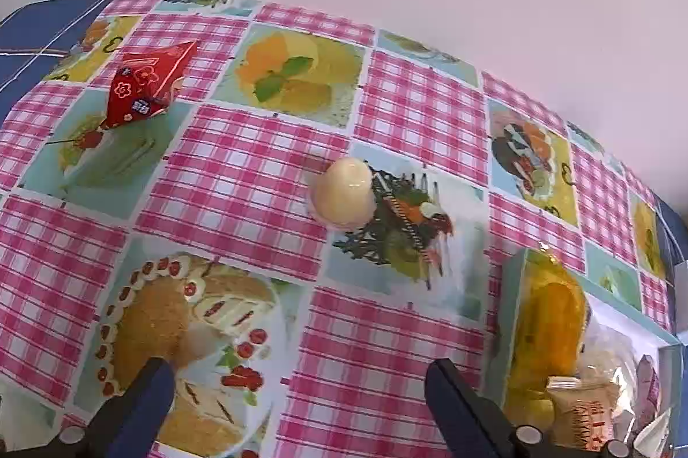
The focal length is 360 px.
Q1. After trading the spots of the pale jelly cup and the triangular packet near x=145, y=81, which way would the triangular packet near x=145, y=81 have moved in the picture, right or left?
1: left 2: right
A1. 2

Q2. If the picture were rotated 90 degrees to the right, would the triangular packet near x=145, y=81 sit below or above the pale jelly cup?
1: below 2: above
A2. 2

